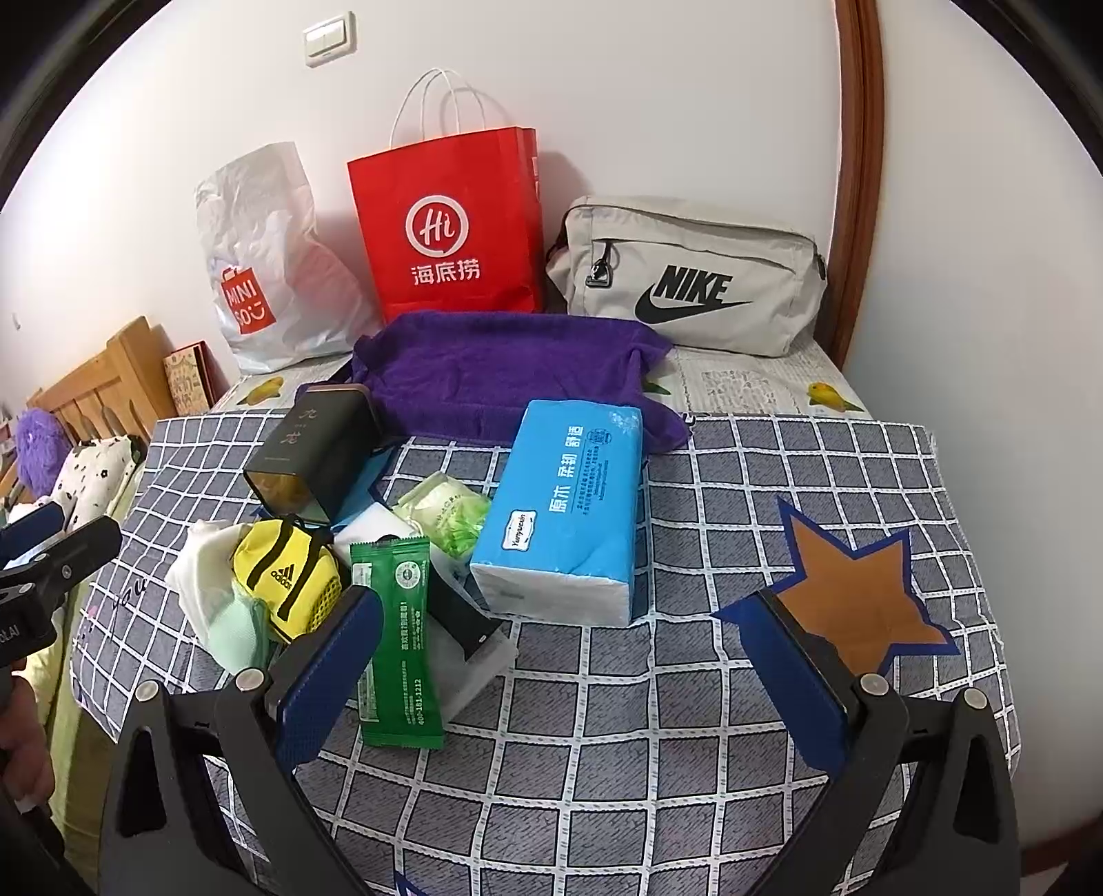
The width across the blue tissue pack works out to 0.085 m.
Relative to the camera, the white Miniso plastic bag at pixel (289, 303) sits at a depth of 0.444 m.
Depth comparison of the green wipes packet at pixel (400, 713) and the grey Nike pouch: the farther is the grey Nike pouch.
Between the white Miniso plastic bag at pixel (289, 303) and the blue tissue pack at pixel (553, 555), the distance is 0.492 m.
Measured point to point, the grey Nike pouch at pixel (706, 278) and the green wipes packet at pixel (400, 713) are 0.514 m apart.
